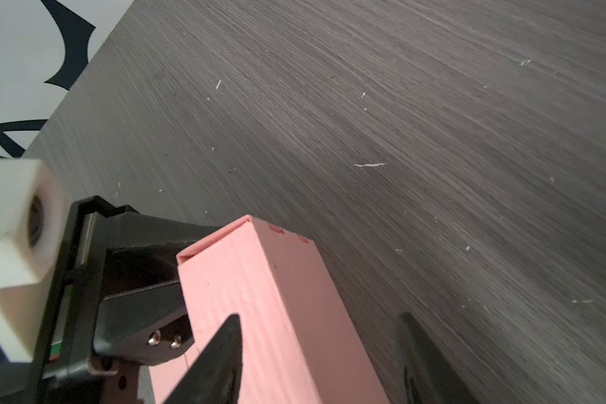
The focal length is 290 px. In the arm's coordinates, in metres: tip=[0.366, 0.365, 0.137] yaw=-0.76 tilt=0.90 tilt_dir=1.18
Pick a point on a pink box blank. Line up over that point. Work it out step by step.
Pink box blank: pixel (252, 271)
Where the gripper would land: (389, 300)
Error right in the image ≈ -0.038 m
Error up in the image ≈ 0.017 m
Image right, in the arm's axes = (cos(yaw), sin(yaw)) = (cos(-0.76), sin(-0.76)) = (0.725, -0.689)
Image up, in the arm's axes = (-sin(yaw), cos(yaw)) = (0.689, 0.725)
Move = error right · image right + error up · image up = -0.038 · (0.725, -0.689) + 0.017 · (0.689, 0.725) = (-0.016, 0.039) m
Target = tip + move = (0.366, 0.365) + (-0.016, 0.039) = (0.350, 0.404) m
Distance to move = √((-0.016)² + 0.039²) = 0.042 m
Lined up before moving (within 0.02 m)? 0.042 ≥ 0.02, so no
